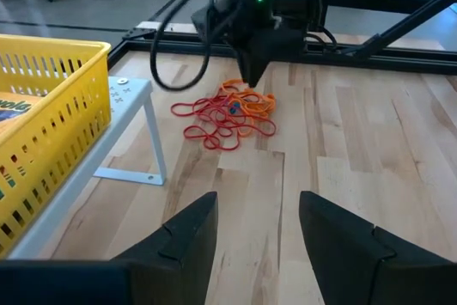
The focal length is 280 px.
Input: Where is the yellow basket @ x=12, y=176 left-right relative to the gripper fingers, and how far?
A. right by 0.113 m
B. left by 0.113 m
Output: B. left by 0.113 m
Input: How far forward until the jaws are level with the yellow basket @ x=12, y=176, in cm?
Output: 1.8 cm
